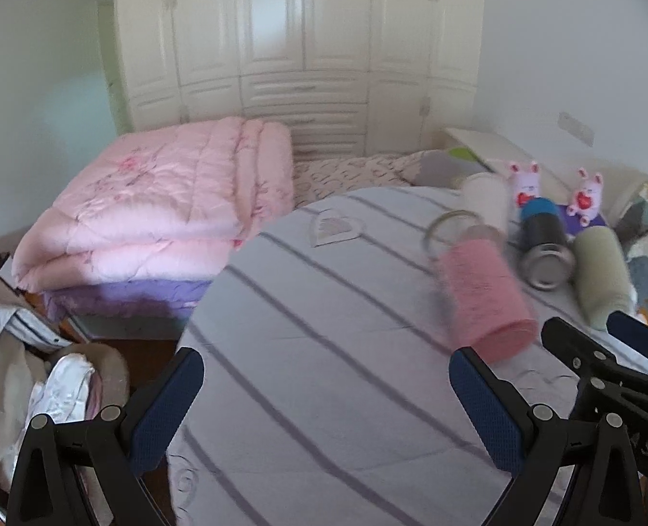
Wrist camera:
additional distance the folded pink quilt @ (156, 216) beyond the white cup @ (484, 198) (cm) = 36.7
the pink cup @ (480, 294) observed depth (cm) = 19.5
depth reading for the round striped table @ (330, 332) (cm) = 23.6
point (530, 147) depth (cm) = 125.4
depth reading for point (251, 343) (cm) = 22.7
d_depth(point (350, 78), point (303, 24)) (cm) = 25.3
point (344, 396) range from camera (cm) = 19.5
